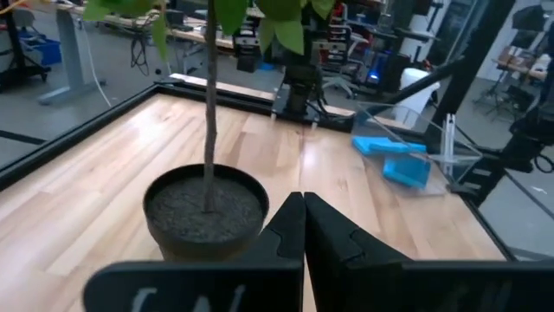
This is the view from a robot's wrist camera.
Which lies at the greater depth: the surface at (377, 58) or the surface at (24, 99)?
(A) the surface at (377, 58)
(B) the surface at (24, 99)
A
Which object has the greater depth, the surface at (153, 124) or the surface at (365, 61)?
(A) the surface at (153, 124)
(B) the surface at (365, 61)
B
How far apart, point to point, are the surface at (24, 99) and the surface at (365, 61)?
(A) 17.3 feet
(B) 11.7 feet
B
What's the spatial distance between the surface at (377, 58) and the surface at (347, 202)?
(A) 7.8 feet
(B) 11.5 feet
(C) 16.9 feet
B
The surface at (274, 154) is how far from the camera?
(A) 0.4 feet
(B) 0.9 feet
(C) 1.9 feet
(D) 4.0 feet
C
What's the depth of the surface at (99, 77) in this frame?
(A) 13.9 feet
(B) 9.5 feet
B
